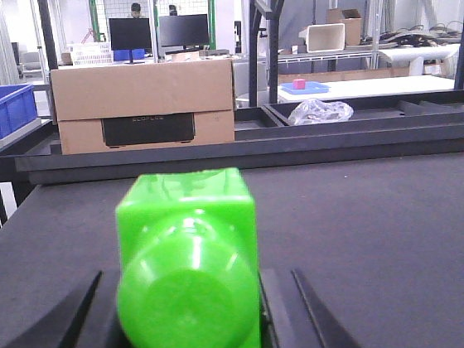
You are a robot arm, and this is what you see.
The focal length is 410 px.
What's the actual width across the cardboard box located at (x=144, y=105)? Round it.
21 centimetres.

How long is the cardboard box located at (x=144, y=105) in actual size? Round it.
44 centimetres.

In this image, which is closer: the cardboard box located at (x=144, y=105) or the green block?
The green block.

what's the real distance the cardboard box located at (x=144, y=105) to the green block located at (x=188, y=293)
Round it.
97 centimetres.

